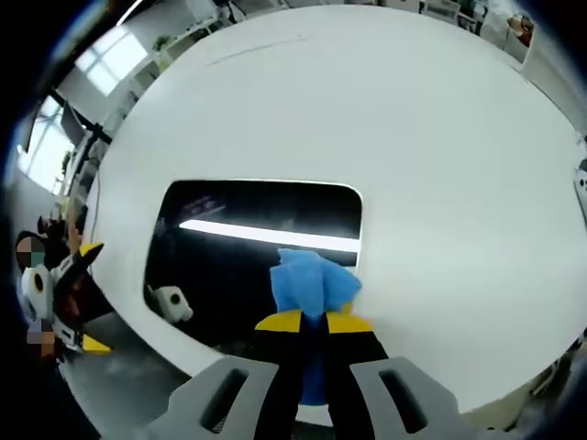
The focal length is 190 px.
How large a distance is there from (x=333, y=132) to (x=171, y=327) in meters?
0.28

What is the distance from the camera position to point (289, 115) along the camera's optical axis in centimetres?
20.1

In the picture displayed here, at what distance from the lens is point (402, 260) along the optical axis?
0.14m

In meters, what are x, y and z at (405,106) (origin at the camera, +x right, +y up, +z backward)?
(0.121, 0.140, -0.178)

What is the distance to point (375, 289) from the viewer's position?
13.4 centimetres

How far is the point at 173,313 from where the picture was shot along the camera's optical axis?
0.15 meters

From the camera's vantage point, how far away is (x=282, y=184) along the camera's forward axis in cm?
17.0

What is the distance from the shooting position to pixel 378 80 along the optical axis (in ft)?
0.65

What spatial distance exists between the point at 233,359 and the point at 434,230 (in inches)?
6.47

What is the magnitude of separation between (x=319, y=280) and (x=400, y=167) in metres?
0.13

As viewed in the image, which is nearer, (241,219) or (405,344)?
(405,344)

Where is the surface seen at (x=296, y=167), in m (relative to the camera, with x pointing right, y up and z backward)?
(-0.008, 0.053, -0.177)

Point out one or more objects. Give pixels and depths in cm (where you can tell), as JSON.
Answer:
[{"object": "mirror", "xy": [248, 243]}, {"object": "crumpled blue cleaning cloth", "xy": [314, 280], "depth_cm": 10.9}]

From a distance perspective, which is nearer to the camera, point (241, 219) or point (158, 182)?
point (241, 219)

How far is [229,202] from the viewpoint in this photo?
6.91 inches

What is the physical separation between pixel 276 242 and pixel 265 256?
1.4 cm

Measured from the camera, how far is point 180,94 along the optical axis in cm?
31.3

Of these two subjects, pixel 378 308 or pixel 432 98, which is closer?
pixel 378 308
